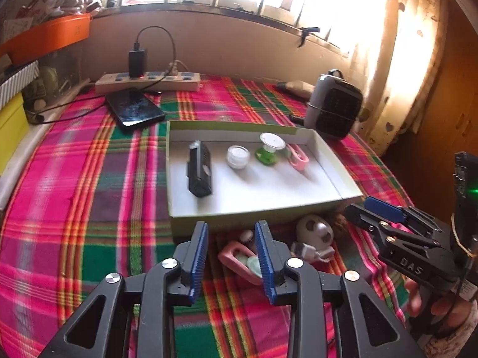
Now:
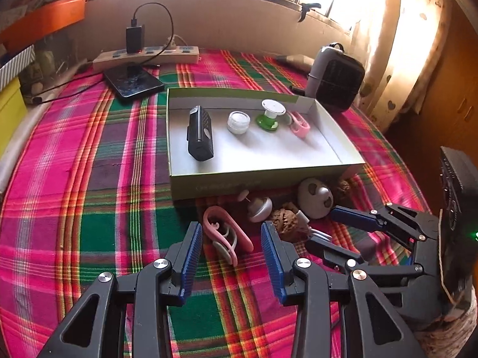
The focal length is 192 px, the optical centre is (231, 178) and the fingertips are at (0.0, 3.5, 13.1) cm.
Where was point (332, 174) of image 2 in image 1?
[330, 209]
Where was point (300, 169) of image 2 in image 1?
[298, 208]
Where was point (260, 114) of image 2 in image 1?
[259, 147]
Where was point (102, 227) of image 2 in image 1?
[104, 259]
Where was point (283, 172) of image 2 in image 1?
[281, 211]
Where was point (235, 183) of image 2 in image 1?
[234, 222]
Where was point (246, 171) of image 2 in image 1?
[244, 212]
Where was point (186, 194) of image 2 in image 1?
[186, 232]
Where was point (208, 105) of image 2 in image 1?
[208, 138]
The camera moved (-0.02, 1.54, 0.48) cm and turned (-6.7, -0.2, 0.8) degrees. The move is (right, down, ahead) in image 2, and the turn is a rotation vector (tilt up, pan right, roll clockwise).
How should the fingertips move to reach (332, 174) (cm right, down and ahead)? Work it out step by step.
In image 1: (330, 209)
Lens distortion: too large to triangulate
Estimated depth: about 20.7 cm
Right of the camera: about 12.1 cm
Down from the camera: about -0.5 cm
Offset = (right, down, depth) - fingertips = (12.1, -0.5, 20.7) - (0.0, 3.5, 13.1) = (12.1, -4.0, 7.6) cm
Between the fingers? no
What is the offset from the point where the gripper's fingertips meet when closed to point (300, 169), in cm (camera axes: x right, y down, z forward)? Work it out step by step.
In image 1: (298, 208)
Lens distortion: too large to triangulate
Estimated depth: about 17.8 cm
Right of the camera: about 6.7 cm
Down from the camera: about -0.9 cm
Offset = (right, down, depth) - fingertips = (6.7, -0.9, 17.8) - (0.0, 3.5, 13.1) = (6.7, -4.4, 4.7) cm
Between the fingers? no
